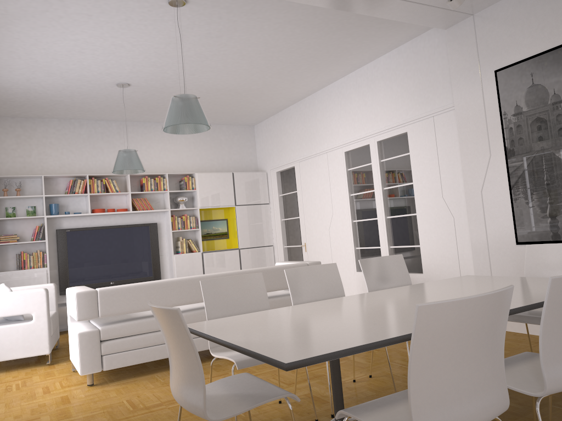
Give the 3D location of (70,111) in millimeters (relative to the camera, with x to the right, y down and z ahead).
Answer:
(-3423, -1445, 7913)

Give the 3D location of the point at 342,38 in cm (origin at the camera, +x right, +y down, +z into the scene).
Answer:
(75, -197, 593)

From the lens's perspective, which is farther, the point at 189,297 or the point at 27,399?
the point at 189,297

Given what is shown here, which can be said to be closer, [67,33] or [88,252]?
[67,33]

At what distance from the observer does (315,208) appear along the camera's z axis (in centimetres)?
824

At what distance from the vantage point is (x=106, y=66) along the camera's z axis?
6.12 meters

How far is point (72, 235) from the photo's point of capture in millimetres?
8041

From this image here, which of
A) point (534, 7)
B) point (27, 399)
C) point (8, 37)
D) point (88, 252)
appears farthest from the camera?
point (88, 252)

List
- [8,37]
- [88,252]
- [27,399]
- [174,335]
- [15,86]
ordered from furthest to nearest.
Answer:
[88,252]
[15,86]
[8,37]
[27,399]
[174,335]

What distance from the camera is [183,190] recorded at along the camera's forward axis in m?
8.84

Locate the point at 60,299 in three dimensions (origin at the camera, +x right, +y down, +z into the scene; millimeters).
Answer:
(-3587, 1609, 7922)

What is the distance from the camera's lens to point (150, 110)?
8276mm

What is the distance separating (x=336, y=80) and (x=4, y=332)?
218 inches

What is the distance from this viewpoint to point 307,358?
5.88ft

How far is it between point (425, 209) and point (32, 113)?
6.27 metres

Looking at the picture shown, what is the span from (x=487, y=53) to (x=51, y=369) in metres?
5.62

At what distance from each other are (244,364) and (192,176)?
21.6 feet

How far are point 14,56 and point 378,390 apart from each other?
207 inches

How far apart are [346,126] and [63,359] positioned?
16.1ft

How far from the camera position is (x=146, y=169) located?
352 inches

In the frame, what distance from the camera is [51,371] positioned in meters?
5.01

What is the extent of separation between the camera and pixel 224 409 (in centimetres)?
209

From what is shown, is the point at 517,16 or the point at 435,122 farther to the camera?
the point at 435,122
